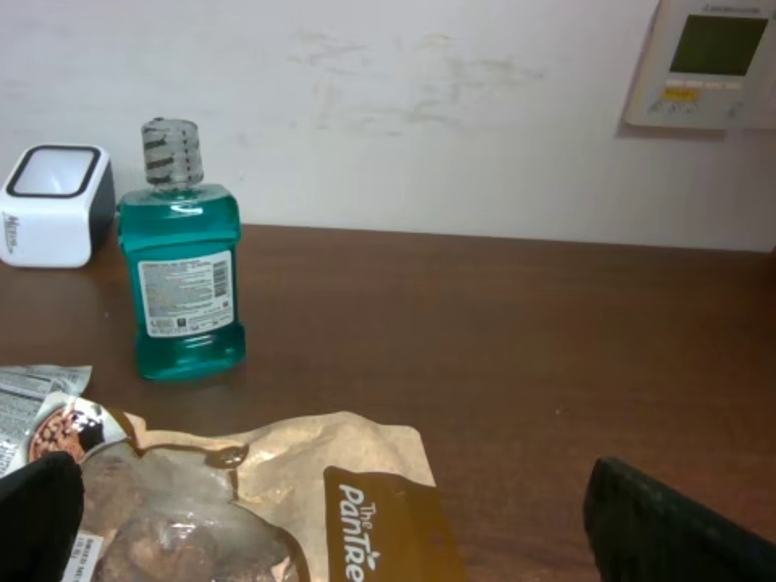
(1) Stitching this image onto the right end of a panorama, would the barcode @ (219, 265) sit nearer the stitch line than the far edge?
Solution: Yes
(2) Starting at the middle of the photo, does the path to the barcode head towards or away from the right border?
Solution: Away from
